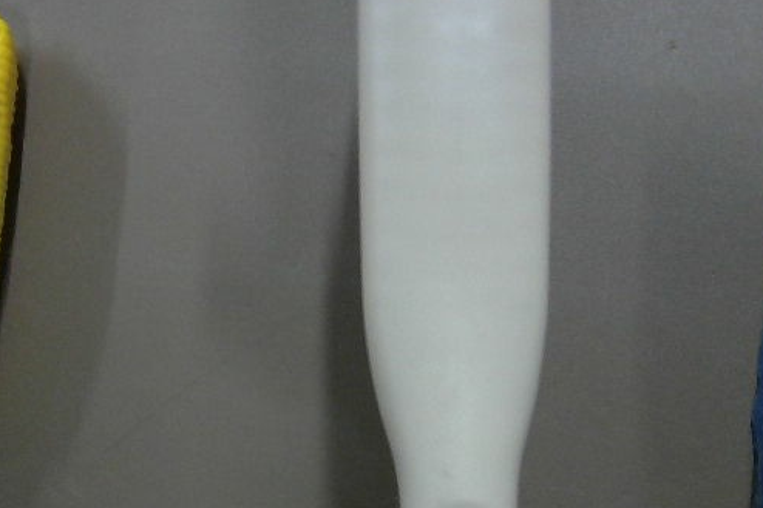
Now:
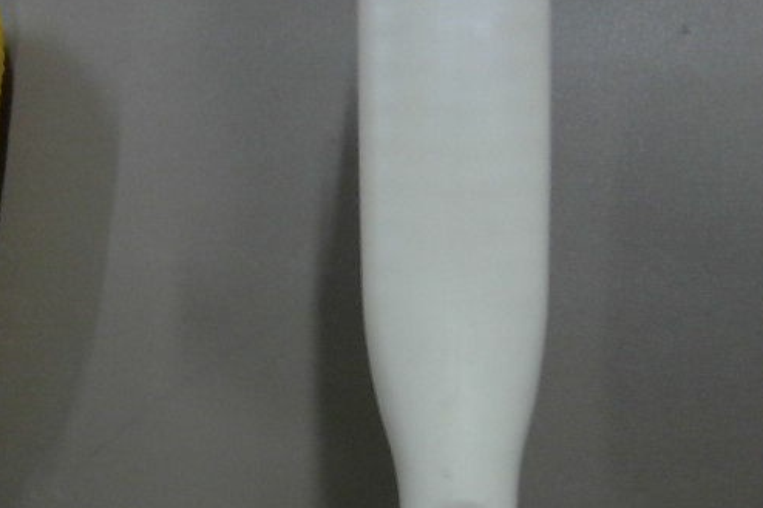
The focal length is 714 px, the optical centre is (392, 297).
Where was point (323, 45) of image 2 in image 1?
[321, 61]
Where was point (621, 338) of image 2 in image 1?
[607, 347]
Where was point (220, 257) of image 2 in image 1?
[223, 266]
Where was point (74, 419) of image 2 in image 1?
[87, 419]
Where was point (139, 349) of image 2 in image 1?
[148, 354]
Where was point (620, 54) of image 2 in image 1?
[608, 69]
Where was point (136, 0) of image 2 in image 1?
[142, 18]
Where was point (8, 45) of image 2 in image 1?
[21, 64]
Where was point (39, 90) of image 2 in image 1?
[51, 105]
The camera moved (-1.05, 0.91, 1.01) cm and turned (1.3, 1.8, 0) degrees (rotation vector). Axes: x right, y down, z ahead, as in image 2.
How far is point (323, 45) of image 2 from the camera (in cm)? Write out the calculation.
In image 1: (321, 61)
Lens distortion: small
With the camera's turn undone = (321, 61) rotated by (-1.3, -1.8, 0) degrees = (299, 78)
Shift in y = 78 − 45 = 33 px
Pixels from centre = 78 − 297 = -219 px
Depth = (focal length × move down − pixels from centre × move ahead) ÷ shift = (714 × 0.91 − (-219) × 1.01) ÷ 33 = (649.74 − (-221.19)) ÷ 33 = 870.93 ÷ 33 = 26.4 cm
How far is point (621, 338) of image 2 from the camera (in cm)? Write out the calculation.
In image 1: (607, 347)
Lens distortion: small
With the camera's turn undone = (607, 347) rotated by (-1.3, -1.8, 0) degrees = (583, 363)
Shift in x = 583 − 621 = -38 px
Pixels from centre = 583 − 392 = 191 px
Depth = (focal length × move right − pixels from centre × move ahead) ÷ shift = (714 × (-1.05) − 191 × 1.01) ÷ (-38) = (-749.7 − 192.91) ÷ (-38) = -942.61 ÷ (-38) = 24.8 cm
